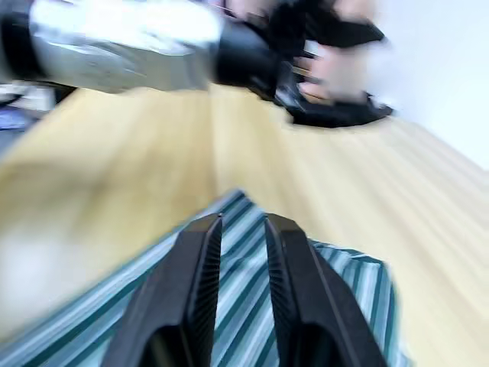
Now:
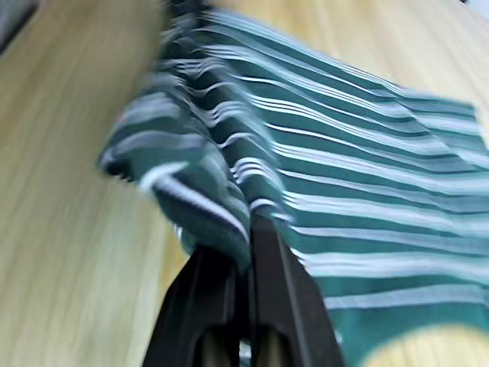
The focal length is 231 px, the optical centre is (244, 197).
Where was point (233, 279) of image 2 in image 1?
on the gripper
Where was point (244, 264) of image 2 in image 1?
on the gripper
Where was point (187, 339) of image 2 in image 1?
on the gripper
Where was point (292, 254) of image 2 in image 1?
on the gripper
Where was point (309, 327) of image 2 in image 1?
on the gripper
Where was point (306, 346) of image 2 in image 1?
on the gripper
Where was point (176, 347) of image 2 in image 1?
on the gripper
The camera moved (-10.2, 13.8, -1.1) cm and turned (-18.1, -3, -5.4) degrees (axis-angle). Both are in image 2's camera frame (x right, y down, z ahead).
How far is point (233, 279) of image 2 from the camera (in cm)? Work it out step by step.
Same point in image 1: it moves with the camera, so can't triangulate
Depth ≈ 6.2 cm
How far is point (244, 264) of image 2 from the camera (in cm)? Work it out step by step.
Same point in image 1: it moves with the camera, so can't triangulate
Depth ≈ 6.5 cm
